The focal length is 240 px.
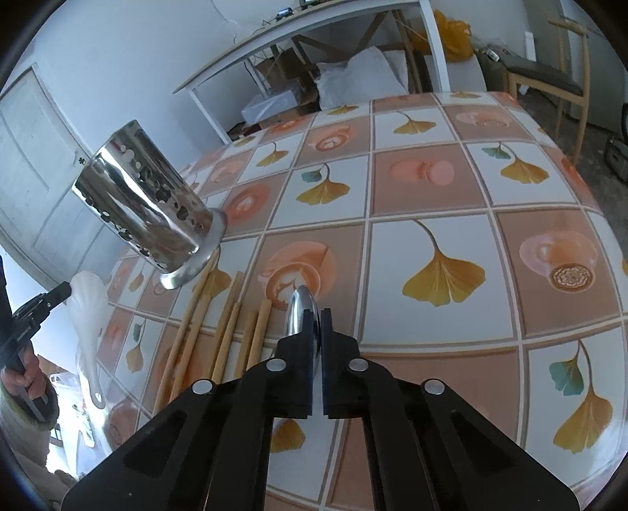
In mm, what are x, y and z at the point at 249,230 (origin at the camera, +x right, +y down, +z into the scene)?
(-72, -28, 233)

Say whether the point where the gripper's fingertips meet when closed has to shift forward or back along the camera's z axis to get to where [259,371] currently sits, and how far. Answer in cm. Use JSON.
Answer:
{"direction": "back", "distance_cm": 5.5}

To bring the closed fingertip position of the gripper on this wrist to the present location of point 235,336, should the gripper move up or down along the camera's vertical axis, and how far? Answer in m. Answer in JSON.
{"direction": "down", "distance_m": 0.021}

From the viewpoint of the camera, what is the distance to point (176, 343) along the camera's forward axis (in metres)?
0.177

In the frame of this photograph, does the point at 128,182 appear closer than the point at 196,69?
Yes

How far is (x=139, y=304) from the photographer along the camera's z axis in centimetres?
24.9

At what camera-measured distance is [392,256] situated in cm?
15.6

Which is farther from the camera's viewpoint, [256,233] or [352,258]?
[256,233]

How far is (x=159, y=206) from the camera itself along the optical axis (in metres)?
0.184

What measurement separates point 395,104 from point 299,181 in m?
0.194

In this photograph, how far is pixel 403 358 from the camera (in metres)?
0.116

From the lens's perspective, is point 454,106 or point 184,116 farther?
point 184,116

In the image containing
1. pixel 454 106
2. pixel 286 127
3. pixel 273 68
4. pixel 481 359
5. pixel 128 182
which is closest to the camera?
pixel 481 359

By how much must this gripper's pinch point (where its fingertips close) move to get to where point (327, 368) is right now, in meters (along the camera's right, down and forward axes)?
(0.001, 0.003, -0.049)

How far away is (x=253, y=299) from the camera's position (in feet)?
0.586

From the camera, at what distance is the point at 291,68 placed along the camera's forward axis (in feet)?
4.430

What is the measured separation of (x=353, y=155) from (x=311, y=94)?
1.081m

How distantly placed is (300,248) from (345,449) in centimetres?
14.6

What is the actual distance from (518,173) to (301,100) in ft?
3.838

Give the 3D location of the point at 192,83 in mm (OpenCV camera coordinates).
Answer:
(-613, -834, 801)

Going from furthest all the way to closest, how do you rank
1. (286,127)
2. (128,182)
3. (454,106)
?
1. (286,127)
2. (454,106)
3. (128,182)

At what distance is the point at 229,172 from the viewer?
0.347m

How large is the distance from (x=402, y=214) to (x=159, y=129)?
70.68 inches

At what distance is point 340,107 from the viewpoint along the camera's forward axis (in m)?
0.339

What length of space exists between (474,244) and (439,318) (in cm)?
5.7

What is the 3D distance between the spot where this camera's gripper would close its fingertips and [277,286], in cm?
6.1

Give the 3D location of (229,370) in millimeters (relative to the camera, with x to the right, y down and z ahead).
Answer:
(-65, 79, 150)
